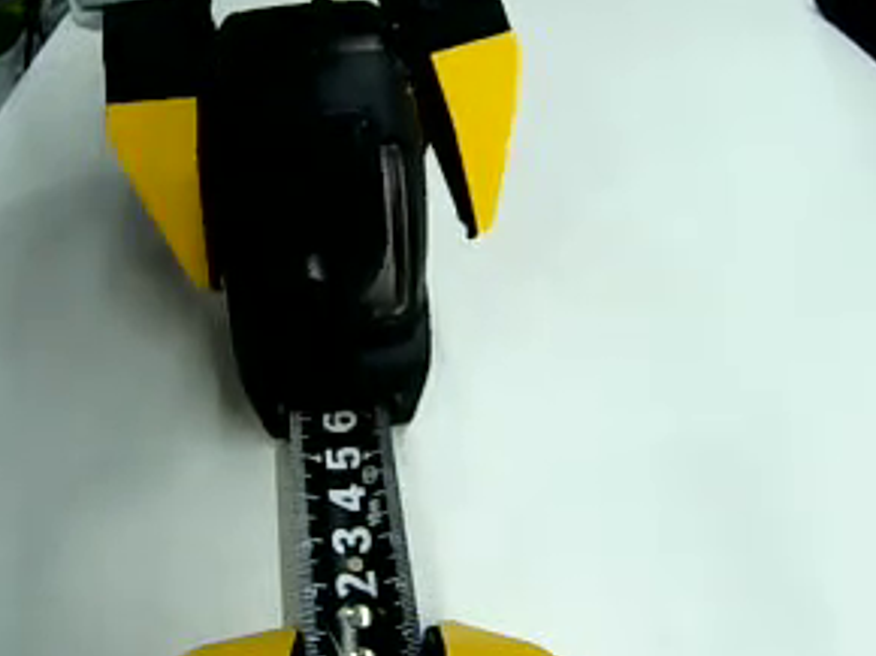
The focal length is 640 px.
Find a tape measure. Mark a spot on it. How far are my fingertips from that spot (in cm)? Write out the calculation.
Where the fingertips would meet: at (386, 602), depth ~ 12.5 cm
Tape measure: at (348, 569), depth ~ 12.4 cm
Ahead = object depth - fingertip depth = 12.4 - 12.5 = -0.1 cm
Right of the fingertips ~ -0.8 cm
Down from the fingertips ~ -0.8 cm
Straight-line distance = sqrt(ahead**2 + right**2 + down**2) = sqrt((-0.1)**2 + (-0.8)**2 + (-0.8)**2) = 1.1 cm
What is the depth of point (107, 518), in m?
0.15
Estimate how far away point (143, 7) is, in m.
0.12
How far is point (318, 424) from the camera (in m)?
0.15
